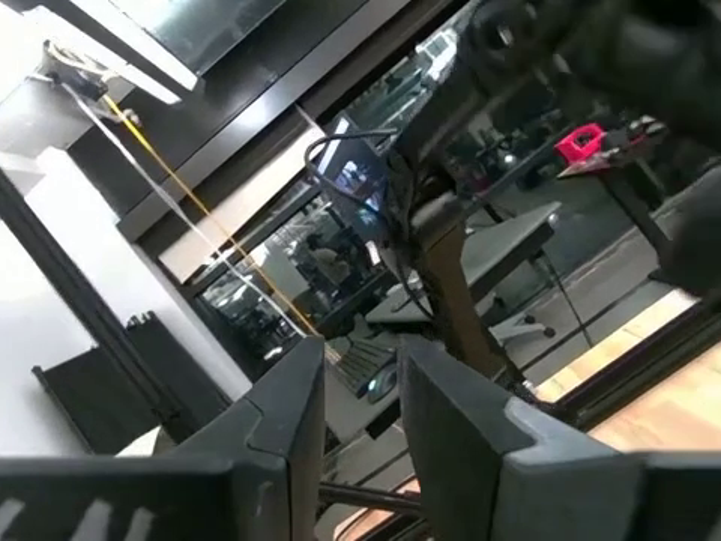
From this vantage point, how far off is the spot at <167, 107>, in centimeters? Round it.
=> 337 cm
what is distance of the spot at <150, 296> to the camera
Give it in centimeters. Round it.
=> 343 cm
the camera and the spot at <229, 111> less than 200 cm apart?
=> No
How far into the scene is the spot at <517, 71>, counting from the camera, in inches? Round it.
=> 14 in
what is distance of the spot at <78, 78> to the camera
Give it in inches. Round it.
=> 113 in
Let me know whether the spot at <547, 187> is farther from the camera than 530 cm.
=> No
